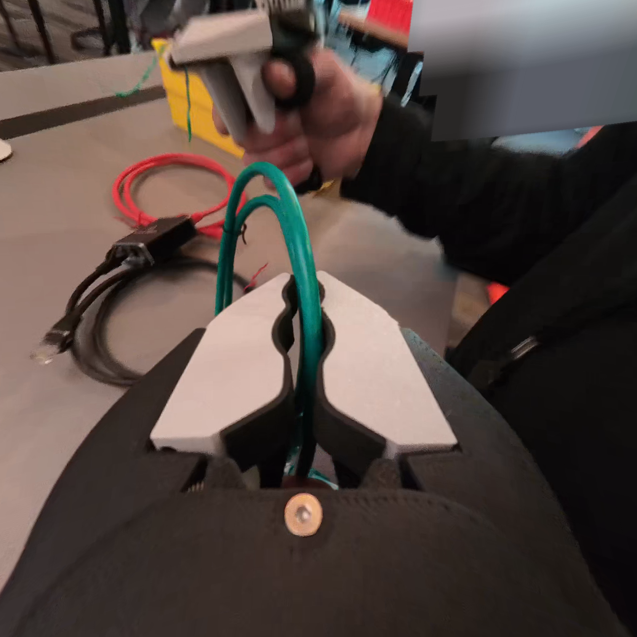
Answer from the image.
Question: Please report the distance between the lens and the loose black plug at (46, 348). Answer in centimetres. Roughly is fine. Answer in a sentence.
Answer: The depth of the loose black plug at (46, 348) is 20 cm.

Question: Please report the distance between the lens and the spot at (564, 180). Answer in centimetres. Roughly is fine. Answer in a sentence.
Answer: The depth of the spot at (564, 180) is 30 cm.

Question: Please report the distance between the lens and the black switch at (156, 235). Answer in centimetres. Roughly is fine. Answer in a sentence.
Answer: The depth of the black switch at (156, 235) is 26 cm.

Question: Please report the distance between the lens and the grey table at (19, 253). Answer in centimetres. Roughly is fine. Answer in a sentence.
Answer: The depth of the grey table at (19, 253) is 26 cm.

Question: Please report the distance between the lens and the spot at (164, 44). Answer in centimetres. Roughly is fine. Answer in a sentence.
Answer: The depth of the spot at (164, 44) is 39 cm.

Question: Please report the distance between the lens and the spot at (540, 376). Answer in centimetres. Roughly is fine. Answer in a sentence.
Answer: The depth of the spot at (540, 376) is 21 cm.

